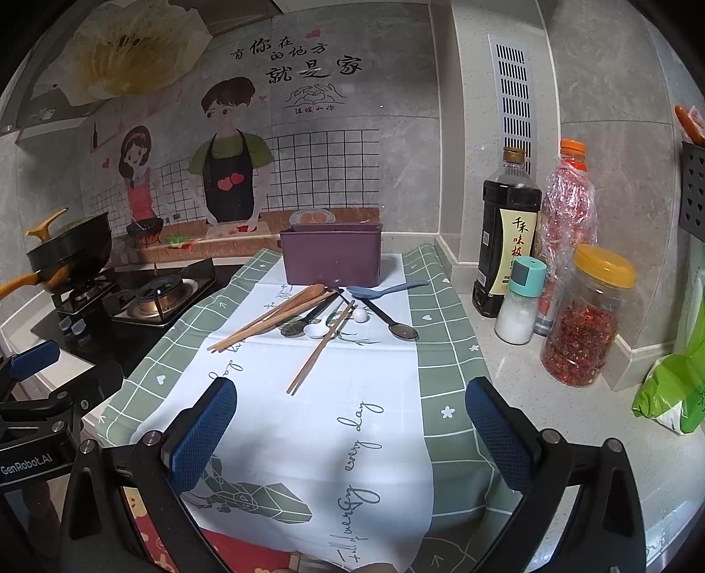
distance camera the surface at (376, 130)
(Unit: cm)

53.1 cm

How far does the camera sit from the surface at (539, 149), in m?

0.336 m

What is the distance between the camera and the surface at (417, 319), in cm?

40.1 cm

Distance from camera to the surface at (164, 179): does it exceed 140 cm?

nope

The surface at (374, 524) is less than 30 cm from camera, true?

yep

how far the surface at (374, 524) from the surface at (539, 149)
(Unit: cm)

56.0 cm

